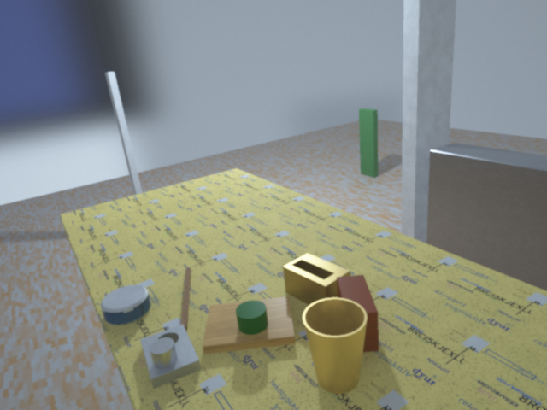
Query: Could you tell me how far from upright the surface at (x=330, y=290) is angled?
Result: 0 degrees
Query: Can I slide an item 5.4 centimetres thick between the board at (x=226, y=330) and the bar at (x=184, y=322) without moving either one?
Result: no
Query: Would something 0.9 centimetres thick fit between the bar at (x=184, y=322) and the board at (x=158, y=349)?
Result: no
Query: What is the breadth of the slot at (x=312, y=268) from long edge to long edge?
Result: 2.8 centimetres
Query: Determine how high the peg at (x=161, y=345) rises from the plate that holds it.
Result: 2.8 centimetres
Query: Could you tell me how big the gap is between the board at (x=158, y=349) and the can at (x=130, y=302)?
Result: 7.9 centimetres
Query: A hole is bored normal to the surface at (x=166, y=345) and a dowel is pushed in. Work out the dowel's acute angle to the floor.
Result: 89 degrees
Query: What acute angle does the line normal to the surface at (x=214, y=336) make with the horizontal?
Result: 90 degrees
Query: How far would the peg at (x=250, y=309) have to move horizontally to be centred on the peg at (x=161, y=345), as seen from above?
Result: 14.6 centimetres
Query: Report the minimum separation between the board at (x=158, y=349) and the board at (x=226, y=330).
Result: 1.3 centimetres
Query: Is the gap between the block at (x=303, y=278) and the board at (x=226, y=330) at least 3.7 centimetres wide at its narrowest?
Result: no
